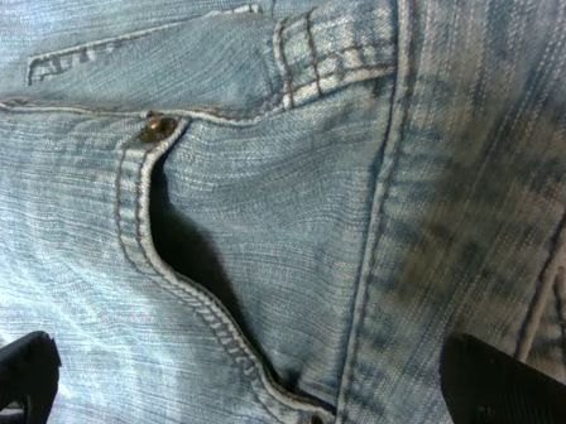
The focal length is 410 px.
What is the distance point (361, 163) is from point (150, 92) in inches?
3.55

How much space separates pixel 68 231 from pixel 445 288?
0.462 feet

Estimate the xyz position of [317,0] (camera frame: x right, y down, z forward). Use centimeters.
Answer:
(1.2, -7.5, 14.6)

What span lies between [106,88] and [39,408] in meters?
0.132

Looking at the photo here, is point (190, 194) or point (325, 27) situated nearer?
point (325, 27)

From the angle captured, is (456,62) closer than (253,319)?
Yes

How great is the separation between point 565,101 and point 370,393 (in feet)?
0.386

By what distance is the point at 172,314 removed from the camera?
16.0cm

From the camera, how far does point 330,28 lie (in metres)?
0.139

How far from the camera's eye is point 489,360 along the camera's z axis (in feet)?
0.268

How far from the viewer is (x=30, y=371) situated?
80 millimetres

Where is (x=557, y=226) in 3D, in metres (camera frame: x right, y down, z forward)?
(0.090, 0.005, 0.141)

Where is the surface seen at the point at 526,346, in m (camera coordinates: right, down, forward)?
(0.084, 0.047, 0.150)

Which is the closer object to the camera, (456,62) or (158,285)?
(456,62)

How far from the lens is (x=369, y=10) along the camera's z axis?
0.443 feet

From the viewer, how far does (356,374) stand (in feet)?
0.510

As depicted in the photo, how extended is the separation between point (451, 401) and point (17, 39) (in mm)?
226

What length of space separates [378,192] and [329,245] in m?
0.026

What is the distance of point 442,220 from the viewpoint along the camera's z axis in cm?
14.2

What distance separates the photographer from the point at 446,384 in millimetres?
98

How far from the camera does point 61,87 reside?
0.178m
